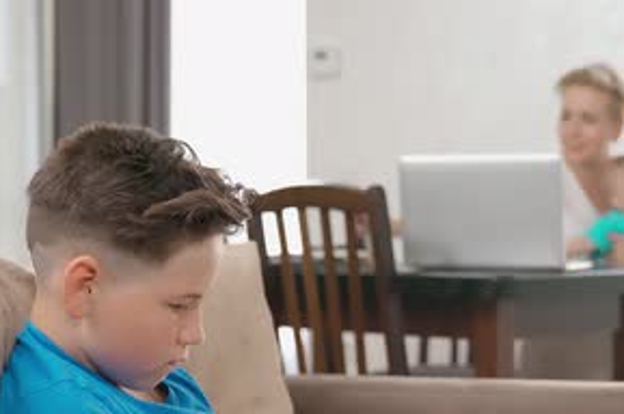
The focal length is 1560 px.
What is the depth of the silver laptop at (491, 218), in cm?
329.9
